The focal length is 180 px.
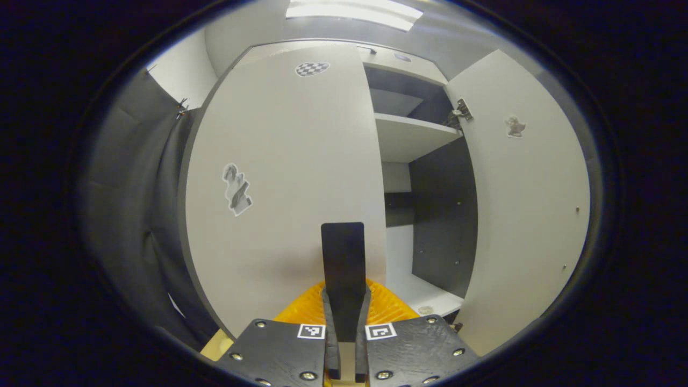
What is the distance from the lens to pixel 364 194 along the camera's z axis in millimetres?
191

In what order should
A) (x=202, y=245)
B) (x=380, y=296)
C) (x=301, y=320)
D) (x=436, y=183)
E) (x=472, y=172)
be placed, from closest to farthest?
(x=301, y=320), (x=380, y=296), (x=202, y=245), (x=472, y=172), (x=436, y=183)

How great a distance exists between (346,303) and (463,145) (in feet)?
1.266

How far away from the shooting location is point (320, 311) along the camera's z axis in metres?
0.087

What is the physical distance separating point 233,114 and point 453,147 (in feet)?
1.417

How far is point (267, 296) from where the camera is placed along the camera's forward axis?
0.523ft

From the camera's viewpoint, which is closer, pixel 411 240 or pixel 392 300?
pixel 392 300

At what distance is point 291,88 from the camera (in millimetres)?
191

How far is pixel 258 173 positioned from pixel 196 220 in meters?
0.111

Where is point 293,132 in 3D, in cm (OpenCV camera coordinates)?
(-5.8, -8.7, 18.5)

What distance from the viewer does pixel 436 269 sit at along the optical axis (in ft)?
1.279

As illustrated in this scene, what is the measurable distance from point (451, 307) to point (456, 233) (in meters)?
0.207

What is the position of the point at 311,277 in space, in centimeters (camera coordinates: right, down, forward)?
(-3.5, 10.1, 17.1)

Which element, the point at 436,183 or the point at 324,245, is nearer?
the point at 324,245

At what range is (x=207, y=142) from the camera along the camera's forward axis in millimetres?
167

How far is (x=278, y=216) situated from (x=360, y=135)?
0.145m

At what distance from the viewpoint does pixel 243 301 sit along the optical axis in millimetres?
152

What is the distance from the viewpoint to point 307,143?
0.610 feet

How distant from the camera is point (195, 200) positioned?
15.7 centimetres

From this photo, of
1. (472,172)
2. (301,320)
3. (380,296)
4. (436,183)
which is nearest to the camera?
(301,320)

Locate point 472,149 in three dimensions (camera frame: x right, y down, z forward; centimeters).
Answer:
(26.6, -11.3, 26.9)

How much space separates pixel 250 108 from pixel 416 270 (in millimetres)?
619
